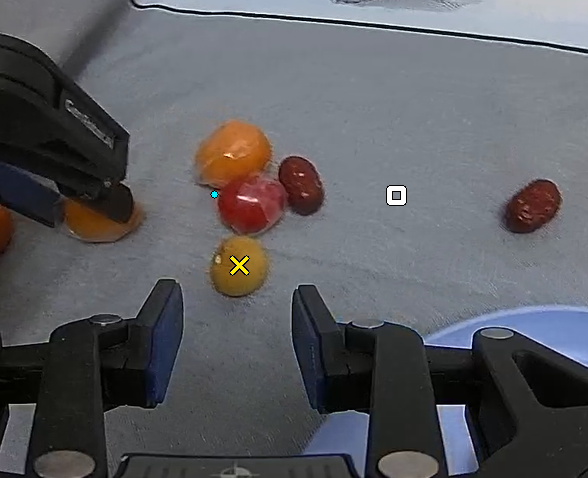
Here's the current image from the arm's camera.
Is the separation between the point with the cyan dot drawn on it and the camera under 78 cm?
yep
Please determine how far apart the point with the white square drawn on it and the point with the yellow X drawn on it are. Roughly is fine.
10 cm
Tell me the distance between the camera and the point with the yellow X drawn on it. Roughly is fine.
27 cm
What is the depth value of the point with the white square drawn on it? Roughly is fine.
31 cm
